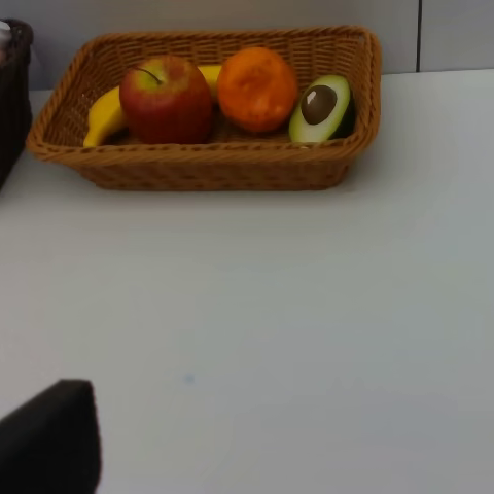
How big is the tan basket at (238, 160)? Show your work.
Real span ≈ 29.1 cm
Edge pixels: (38, 116), (379, 106)
Span in pixels = √((379 - 38)² + (116 - 106)²) = 341 px
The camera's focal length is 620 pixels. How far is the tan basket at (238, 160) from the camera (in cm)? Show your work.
Depth = focal length · real span / span in pixels = 620 · 29.1 / 341 = 52.9 cm
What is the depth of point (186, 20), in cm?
62.6
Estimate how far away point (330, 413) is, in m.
0.41
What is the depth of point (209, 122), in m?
0.57
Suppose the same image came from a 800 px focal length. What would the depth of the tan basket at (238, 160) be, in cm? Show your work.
Depth = focal length · real span / span in pixels = 800 · 29.1 / 341 = 68.3 cm
